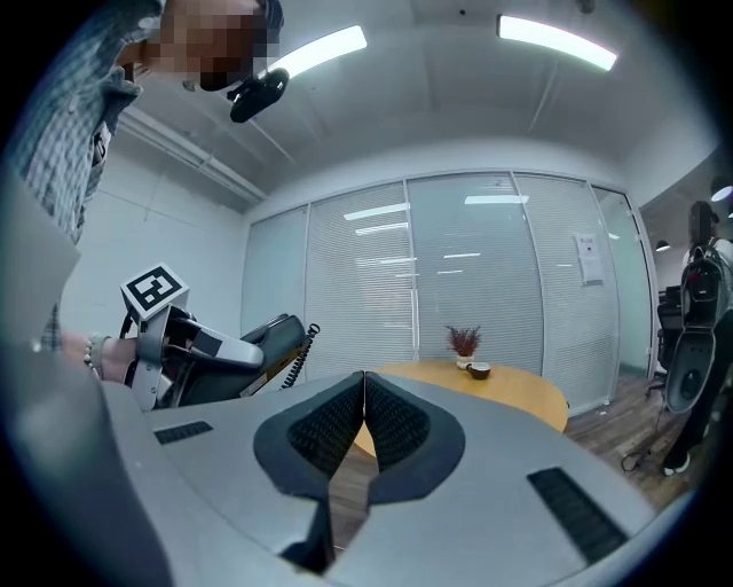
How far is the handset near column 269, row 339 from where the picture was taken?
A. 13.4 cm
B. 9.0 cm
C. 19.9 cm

C

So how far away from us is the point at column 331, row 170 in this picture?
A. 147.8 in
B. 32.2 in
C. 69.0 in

C

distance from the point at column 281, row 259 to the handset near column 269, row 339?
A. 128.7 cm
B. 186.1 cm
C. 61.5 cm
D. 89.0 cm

B

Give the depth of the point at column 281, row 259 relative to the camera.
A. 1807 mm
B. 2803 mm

A

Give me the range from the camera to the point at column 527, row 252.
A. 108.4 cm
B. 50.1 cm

A

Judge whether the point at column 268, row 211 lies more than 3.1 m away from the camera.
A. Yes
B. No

B

